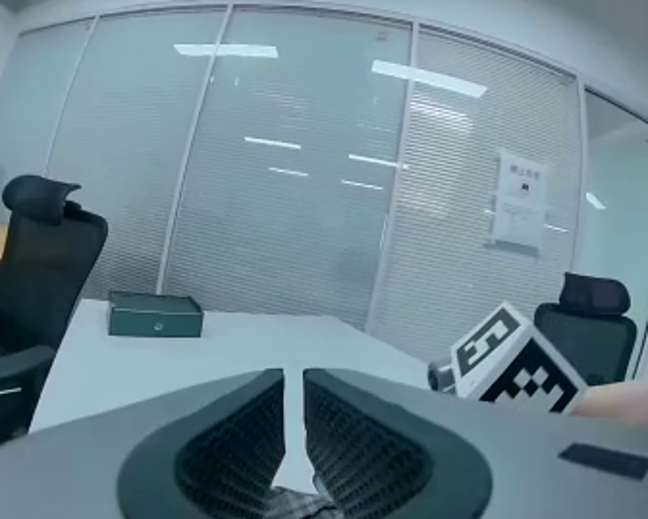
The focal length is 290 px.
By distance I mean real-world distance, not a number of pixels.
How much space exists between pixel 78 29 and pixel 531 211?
10.473 ft

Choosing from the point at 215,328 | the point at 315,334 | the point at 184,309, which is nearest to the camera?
the point at 184,309

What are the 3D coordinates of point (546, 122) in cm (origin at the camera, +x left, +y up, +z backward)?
(-127.2, 72.7, -133.8)

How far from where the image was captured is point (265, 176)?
4.462ft

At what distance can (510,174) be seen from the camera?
53.15 inches

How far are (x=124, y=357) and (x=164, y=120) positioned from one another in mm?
1353

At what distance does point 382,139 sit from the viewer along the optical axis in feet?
4.434

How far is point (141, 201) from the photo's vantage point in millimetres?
1360

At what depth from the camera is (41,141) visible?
1.333 metres

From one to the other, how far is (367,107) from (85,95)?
1769 mm

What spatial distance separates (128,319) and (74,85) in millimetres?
1897

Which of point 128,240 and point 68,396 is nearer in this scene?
point 68,396

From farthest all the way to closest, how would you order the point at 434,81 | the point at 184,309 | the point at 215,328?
the point at 434,81 > the point at 215,328 > the point at 184,309

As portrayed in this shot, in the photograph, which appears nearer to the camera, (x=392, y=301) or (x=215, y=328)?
(x=215, y=328)

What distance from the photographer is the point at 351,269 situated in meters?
1.386

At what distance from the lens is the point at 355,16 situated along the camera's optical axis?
130.9 cm

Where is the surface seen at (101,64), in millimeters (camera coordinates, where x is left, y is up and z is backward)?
(1428, 1252, -1309)

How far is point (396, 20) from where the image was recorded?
1299mm

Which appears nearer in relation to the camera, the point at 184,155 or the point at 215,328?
the point at 215,328

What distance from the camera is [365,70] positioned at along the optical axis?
1330 mm

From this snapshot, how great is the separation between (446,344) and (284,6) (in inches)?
79.99

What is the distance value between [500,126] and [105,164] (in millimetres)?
2218

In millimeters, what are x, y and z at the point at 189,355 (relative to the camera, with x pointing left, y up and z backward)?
(306, -231, -624)
